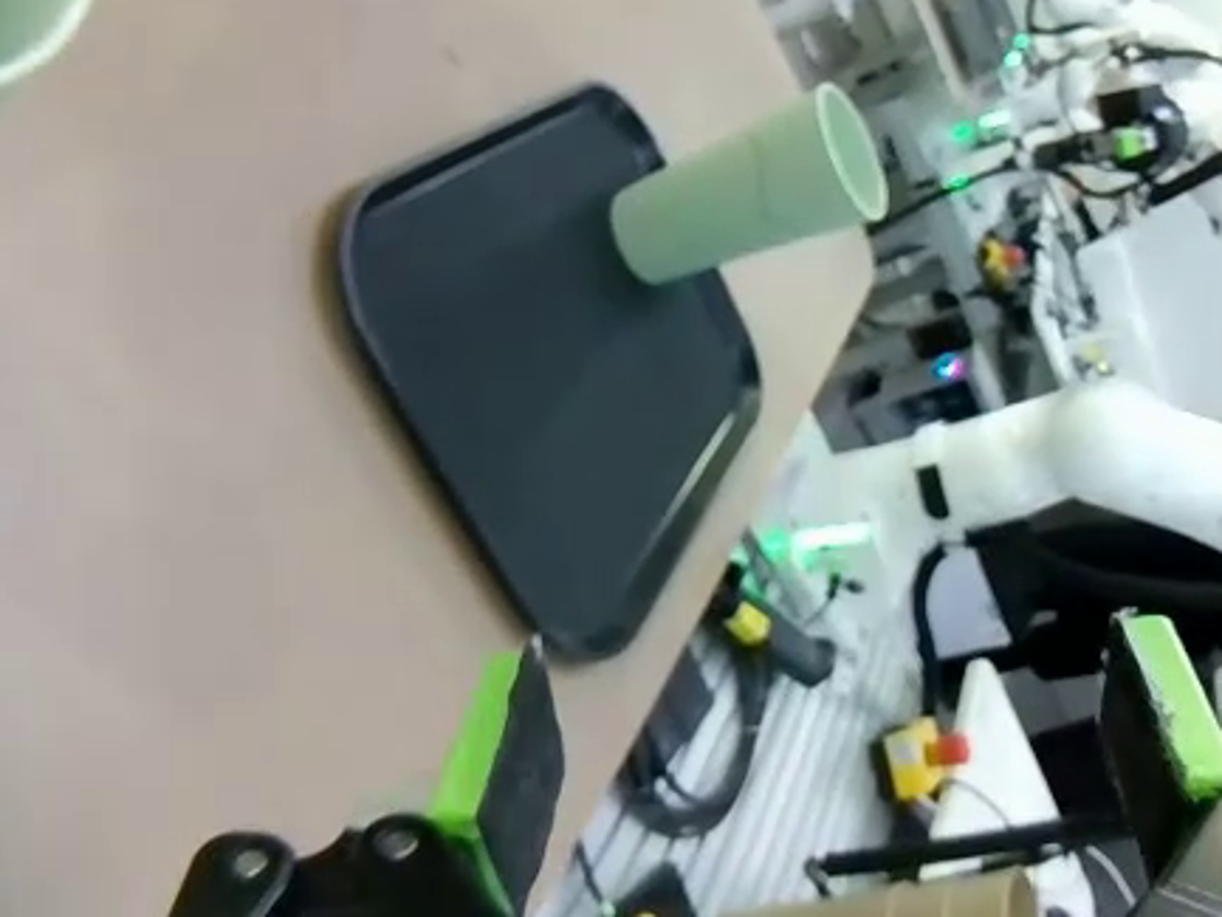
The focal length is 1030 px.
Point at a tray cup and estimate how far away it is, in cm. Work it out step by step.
Pixel: (757, 193)
Endpoints: (611, 225), (876, 145)
Apparent span = sqrt((876 - 611)^2 + (225 - 145)^2) = 277 px
True span: about 17.6 cm
Depth = focal length * true span / apparent span = 1030 * 17.6 / 277 = 65.4 cm
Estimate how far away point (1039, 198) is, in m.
2.62
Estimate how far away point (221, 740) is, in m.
0.30
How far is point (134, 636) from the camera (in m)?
0.29
